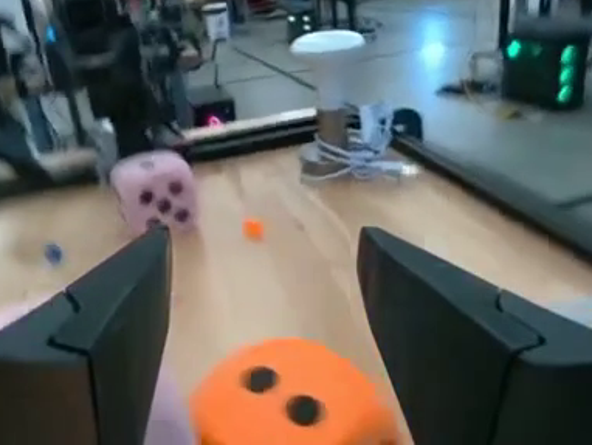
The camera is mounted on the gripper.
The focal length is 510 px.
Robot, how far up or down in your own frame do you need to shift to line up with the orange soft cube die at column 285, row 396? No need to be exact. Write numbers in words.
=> twelve centimetres down
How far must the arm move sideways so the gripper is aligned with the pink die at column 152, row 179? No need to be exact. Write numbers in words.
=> nine centimetres left
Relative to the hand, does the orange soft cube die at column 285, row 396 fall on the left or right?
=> right
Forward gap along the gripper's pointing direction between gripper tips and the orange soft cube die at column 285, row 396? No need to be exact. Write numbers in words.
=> eight centimetres
